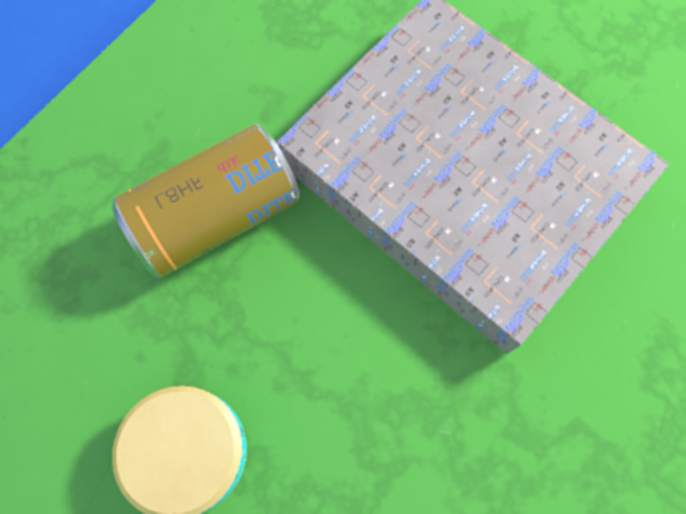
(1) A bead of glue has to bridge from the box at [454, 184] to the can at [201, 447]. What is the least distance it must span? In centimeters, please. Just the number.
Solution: 16.3
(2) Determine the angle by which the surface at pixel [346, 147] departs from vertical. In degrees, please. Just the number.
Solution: 90
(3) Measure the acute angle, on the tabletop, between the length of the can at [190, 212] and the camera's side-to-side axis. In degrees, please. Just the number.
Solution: 31
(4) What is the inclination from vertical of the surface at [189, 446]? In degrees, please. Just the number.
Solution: 90
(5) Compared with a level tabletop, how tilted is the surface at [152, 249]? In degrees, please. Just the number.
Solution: 45
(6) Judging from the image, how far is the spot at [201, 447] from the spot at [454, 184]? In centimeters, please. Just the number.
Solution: 25.5
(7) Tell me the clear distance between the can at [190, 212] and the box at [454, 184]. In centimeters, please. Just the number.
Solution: 0.4
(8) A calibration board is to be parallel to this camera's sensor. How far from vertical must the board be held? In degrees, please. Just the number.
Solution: 73
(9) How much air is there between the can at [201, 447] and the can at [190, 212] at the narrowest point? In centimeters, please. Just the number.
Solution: 8.0
